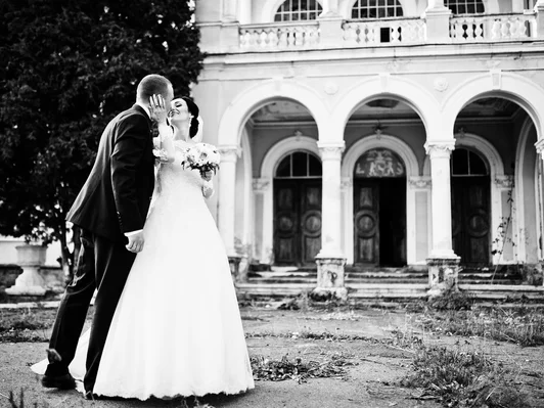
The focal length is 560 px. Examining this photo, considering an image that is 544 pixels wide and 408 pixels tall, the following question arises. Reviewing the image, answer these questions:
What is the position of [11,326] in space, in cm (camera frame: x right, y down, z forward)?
(-342, 161, 746)

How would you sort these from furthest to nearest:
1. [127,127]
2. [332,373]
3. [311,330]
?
[311,330] → [332,373] → [127,127]

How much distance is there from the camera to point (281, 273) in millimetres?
15076

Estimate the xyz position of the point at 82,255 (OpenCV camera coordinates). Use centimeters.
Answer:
(-131, 35, 392)

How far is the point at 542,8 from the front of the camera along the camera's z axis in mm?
12979

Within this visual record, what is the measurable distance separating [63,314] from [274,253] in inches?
511

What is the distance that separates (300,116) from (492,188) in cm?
580

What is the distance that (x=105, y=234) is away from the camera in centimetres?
370

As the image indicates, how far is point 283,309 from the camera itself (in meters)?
11.7

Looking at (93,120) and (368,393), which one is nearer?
(368,393)

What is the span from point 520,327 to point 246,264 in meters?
8.02

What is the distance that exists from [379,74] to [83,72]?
261 inches

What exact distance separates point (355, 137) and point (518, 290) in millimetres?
6326

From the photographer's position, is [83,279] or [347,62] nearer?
[83,279]

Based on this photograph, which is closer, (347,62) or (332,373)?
(332,373)

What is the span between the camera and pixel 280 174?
55.9 feet

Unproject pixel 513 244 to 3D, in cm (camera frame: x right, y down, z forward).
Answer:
(649, 110, 1506)

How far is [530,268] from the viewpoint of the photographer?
46.8 feet

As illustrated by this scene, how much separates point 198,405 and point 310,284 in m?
10.6

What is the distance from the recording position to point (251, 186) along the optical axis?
1655cm

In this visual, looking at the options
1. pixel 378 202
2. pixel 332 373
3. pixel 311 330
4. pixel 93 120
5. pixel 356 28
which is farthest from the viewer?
pixel 378 202

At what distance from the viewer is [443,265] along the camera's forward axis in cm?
1241

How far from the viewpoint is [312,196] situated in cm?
1685
